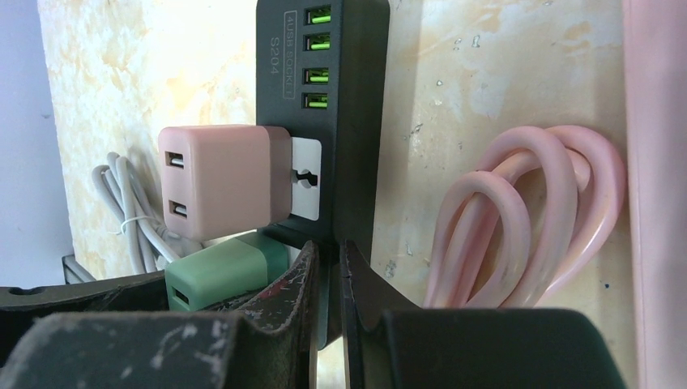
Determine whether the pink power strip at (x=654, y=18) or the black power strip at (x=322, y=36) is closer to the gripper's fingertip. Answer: Closest is the black power strip.
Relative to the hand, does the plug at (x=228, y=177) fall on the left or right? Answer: Left, no doubt.
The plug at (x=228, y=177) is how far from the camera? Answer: The plug at (x=228, y=177) sits about 123 mm away.
